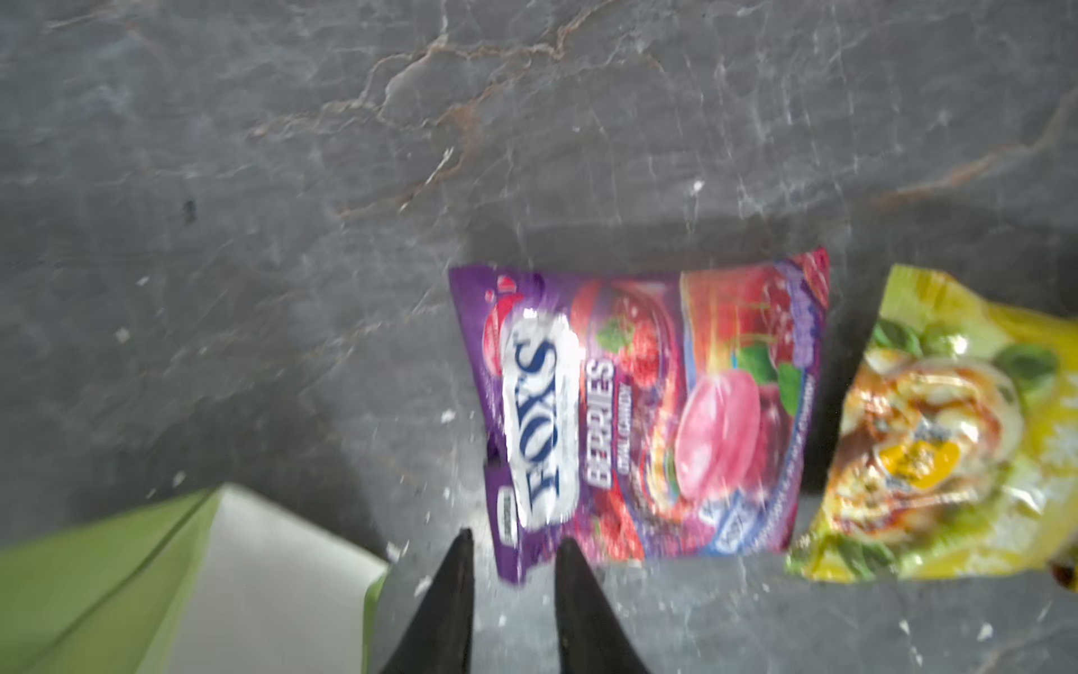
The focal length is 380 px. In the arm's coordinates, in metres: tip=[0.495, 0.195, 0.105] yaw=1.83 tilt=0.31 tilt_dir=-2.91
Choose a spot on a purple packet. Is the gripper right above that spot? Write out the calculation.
Purple packet: pixel (642, 409)
Spot straight below the gripper: (509, 435)
Offset right in the picture ≈ 0.054 m
Offset up in the picture ≈ 0.014 m
Picture right, in the arm's axes = (cos(yaw), sin(yaw)) = (cos(1.83), sin(1.83)) = (-0.256, 0.967)
Picture up, in the arm's axes = (-sin(yaw), cos(yaw)) = (-0.967, -0.256)
Move = offset right × picture right + offset up × picture up = 0.054 × (-0.256, 0.967) + 0.014 × (-0.967, -0.256) = (-0.027, 0.049) m
New position = tip + move = (0.495, 0.195) + (-0.027, 0.049) = (0.468, 0.244) m
Length of the move = √((-0.027)² + 0.049²) = 0.056 m
Lined up (within 0.02 m)? 0.056 ≥ 0.02, so no
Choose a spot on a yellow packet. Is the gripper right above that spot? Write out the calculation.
Yellow packet: pixel (945, 431)
Spot straight below the gripper: (509, 435)
Offset right in the picture ≈ 0.162 m
Offset up in the picture ≈ 0.011 m
Picture right, in the arm's axes = (cos(yaw), sin(yaw)) = (cos(1.83), sin(1.83)) = (-0.256, 0.967)
Picture up, in the arm's axes = (-sin(yaw), cos(yaw)) = (-0.967, -0.256)
Move = offset right × picture right + offset up × picture up = 0.162 × (-0.256, 0.967) + 0.011 × (-0.967, -0.256) = (-0.052, 0.154) m
New position = tip + move = (0.495, 0.195) + (-0.052, 0.154) = (0.443, 0.349) m
Length of the move = √((-0.052)² + 0.154²) = 0.163 m
Lined up (within 0.02 m)? 0.163 ≥ 0.02, so no
